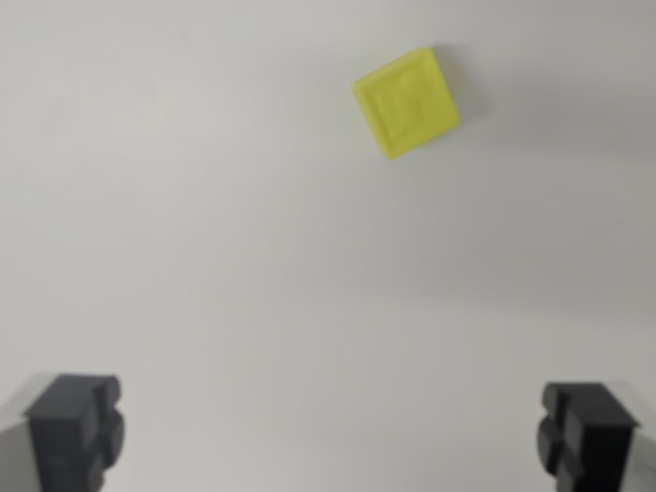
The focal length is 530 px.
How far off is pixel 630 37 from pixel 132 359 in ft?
1.534

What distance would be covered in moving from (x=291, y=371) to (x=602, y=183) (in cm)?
29.7

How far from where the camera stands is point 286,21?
0.386 m

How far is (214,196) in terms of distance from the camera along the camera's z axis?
0.424 m

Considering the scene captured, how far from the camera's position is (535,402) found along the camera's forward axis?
472 millimetres

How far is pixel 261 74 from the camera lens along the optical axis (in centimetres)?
39.7

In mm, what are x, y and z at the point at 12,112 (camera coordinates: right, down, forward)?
(-237, -101, 408)

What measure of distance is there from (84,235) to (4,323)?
0.110 meters

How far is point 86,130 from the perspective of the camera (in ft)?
1.349

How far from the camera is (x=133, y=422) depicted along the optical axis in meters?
0.484

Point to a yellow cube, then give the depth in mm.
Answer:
[406,102], 353 mm

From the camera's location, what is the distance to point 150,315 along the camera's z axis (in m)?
0.454

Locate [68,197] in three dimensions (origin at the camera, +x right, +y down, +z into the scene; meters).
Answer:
(-0.204, -0.038, 0.426)

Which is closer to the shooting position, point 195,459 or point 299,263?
point 299,263

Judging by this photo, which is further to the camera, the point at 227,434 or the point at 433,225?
the point at 227,434

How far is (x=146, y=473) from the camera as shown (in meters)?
0.500

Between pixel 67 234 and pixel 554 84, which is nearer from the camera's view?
pixel 554 84

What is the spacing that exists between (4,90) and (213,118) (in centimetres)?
15.5
